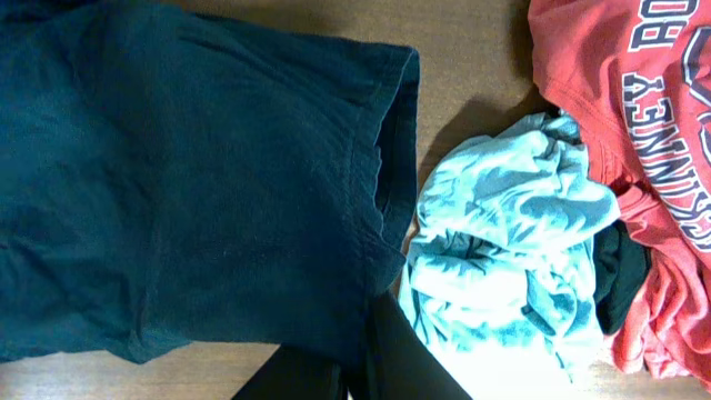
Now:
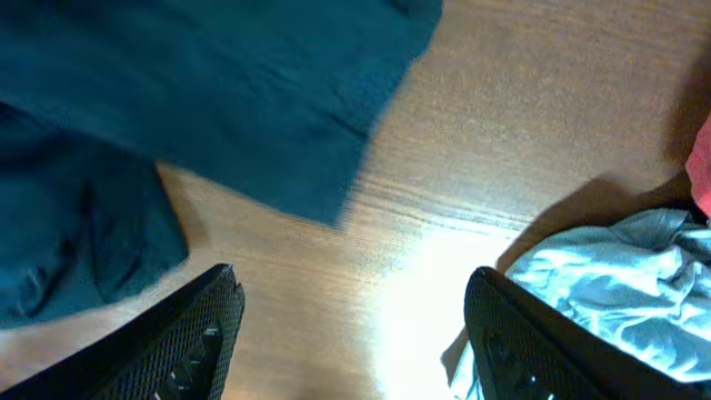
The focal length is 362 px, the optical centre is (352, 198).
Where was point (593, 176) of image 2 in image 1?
[467, 98]
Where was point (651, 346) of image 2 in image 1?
[546, 214]
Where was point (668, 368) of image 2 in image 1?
[565, 228]
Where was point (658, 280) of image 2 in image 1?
[534, 158]
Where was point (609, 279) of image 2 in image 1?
[499, 169]
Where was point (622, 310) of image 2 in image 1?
[514, 188]
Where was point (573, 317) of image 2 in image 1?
[481, 214]
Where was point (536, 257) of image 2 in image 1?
[438, 171]
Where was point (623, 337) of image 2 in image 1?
[522, 212]
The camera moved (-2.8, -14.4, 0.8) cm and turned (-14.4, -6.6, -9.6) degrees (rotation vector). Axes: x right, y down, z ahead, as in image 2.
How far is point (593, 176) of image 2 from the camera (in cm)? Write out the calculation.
Match in image 1: (467, 98)
Lens distortion: small
Corrected for the turn = (467, 98) rotated by (14.4, 6.6, 9.6) degrees = (556, 11)
Disparity in y = 11 − 176 = -165 px
Pixels from centre = 11 − 198 = -187 px
Depth = (focal length × move down − pixels from centre × move ahead) ÷ disparity = (362 × (-14.4) − (-187) × 0.8) ÷ (-165) = (-5212.8 − (-149.6)) ÷ (-165) = -5063.2 ÷ (-165) = 30.7 cm
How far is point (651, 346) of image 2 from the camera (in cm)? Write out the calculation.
Match in image 1: (546, 214)
Lens distortion: small
Corrected for the turn = (546, 214) rotated by (14.4, 6.6, 9.6) degrees = (608, 159)
Disparity in y = 159 − 346 = -187 px
Pixels from centre = 159 − 198 = -39 px
Depth = (focal length × move down − pixels from centre × move ahead) ÷ disparity = (362 × (-14.4) − (-39) × 0.8) ÷ (-187) = (-5212.8 − (-31.2)) ÷ (-187) = -5181.6 ÷ (-187) = 27.7 cm
